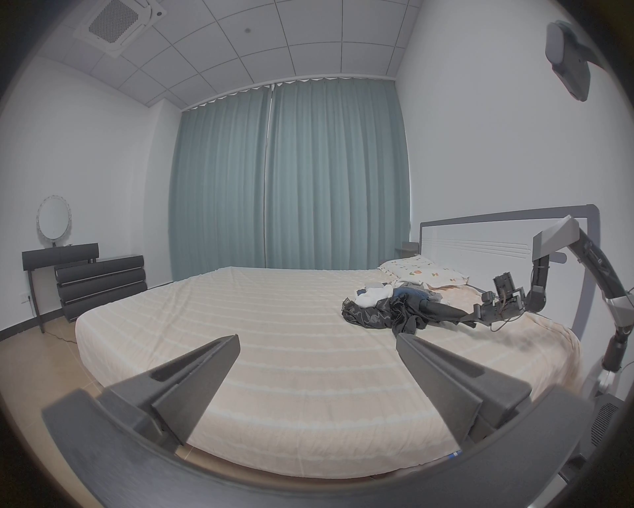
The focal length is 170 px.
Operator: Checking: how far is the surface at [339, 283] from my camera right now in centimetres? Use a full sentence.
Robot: The depth at the surface at [339, 283] is 114.7 cm.
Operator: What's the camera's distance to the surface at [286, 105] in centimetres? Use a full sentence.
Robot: The surface at [286, 105] has a depth from the camera of 177.1 cm.
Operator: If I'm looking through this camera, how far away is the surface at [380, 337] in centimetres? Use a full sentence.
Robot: The photo places the surface at [380, 337] at a depth of 49.9 cm.
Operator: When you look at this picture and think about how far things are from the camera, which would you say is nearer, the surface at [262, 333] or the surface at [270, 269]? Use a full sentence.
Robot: Of the surface at [262, 333] and the surface at [270, 269], the camera is closer to the surface at [262, 333].
